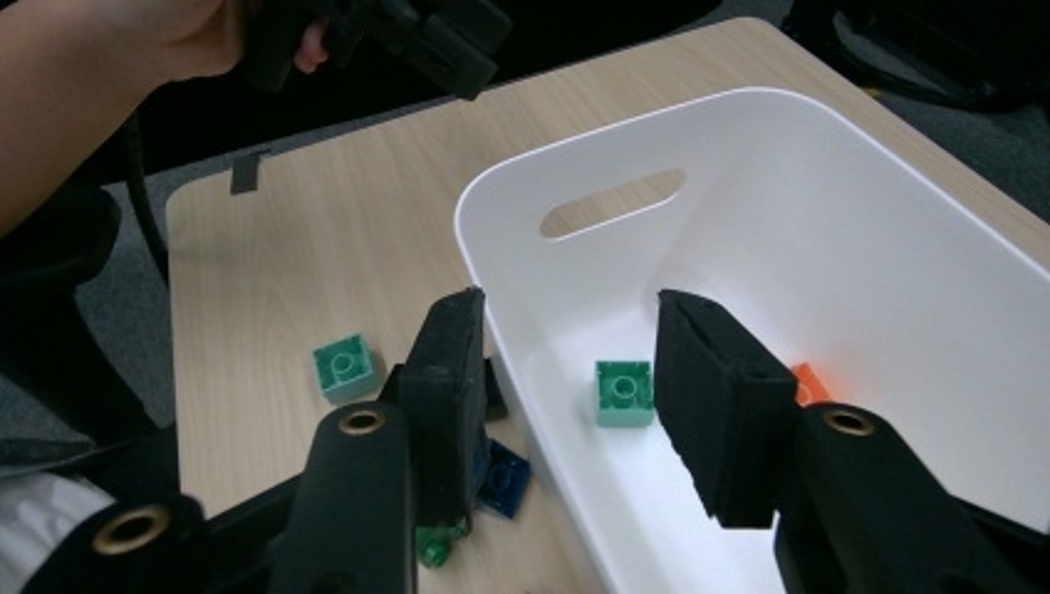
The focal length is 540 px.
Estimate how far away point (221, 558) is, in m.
0.060
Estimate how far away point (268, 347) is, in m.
0.358
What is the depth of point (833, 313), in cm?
27.8
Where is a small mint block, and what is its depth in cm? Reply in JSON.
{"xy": [625, 377], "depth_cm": 30.4}
